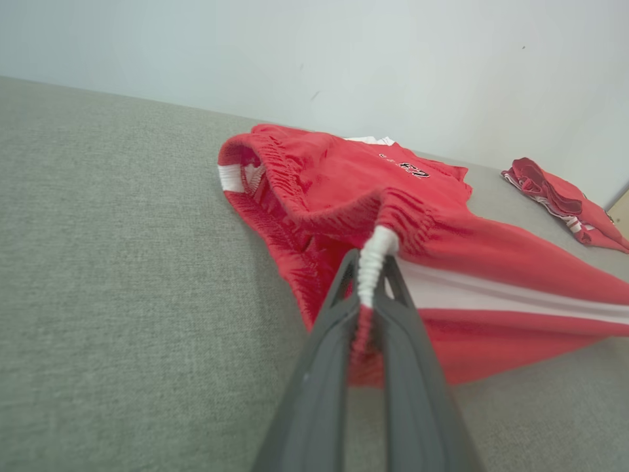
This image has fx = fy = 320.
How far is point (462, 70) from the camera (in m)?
0.611
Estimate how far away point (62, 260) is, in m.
0.144
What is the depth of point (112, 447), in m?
0.107
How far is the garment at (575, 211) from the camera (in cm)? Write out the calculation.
Real size ≈ 21.0 cm
Edges: (514, 160), (621, 250)
Size in the image = √((621 − 514)² + (250 − 160)²) = 140 px
Depth = focal length × real size / size in the image = 320 × 21.0 / 140 = 48.0 cm
